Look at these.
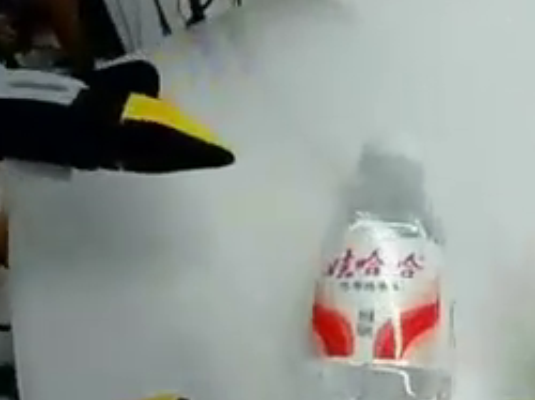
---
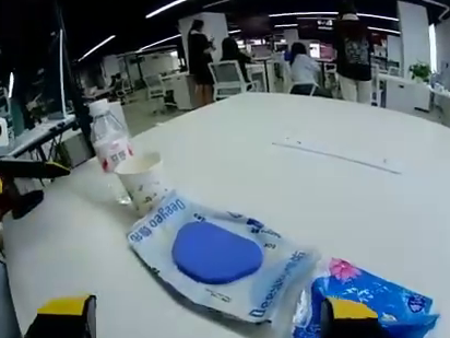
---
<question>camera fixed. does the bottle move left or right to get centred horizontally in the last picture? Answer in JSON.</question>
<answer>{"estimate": "right"}</answer>
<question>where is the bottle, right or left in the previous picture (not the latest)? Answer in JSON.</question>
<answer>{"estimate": "right"}</answer>
